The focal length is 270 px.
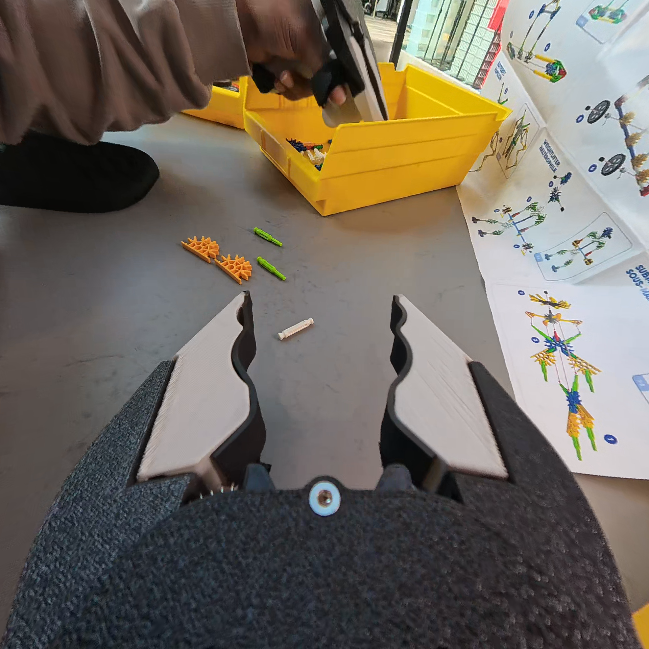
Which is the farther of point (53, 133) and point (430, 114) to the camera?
point (430, 114)

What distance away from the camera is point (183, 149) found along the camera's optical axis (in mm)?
391

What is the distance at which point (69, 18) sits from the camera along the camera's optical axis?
0.223 metres

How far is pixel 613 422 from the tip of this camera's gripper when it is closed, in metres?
0.232

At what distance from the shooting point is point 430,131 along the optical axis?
309 mm

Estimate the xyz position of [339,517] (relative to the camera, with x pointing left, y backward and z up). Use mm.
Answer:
(-3, -50, -35)

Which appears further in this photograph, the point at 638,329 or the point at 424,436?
the point at 638,329

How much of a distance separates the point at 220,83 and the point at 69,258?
483 mm

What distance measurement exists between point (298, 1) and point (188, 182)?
210 millimetres

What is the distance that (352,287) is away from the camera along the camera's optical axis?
27.2 cm

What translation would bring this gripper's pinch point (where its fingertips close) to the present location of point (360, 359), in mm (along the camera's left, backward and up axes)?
(-30, -72, -43)

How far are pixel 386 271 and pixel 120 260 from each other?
0.850 feet

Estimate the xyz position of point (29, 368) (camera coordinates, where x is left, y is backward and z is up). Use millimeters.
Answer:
(201, -185, -30)

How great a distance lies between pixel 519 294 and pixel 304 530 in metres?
0.328

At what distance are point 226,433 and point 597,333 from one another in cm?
32.3

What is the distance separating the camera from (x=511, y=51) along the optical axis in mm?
363

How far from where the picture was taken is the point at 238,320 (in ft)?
0.371

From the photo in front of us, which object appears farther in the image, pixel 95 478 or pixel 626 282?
pixel 626 282

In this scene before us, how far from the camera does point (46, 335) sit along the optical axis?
201 mm

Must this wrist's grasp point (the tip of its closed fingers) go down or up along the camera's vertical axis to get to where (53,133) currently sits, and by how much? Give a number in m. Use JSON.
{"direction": "up", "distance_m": 0.182}

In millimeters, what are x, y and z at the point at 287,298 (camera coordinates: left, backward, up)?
(35, -253, 24)

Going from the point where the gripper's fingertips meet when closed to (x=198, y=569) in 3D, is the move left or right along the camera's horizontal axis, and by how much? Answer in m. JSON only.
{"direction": "left", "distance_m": 0.020}

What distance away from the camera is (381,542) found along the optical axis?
0.046 meters

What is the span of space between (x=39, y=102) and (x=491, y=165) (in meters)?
0.542

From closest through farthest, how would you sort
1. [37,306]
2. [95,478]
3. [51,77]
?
[95,478] < [37,306] < [51,77]

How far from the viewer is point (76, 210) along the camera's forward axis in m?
0.282

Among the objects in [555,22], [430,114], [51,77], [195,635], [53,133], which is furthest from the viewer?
[430,114]
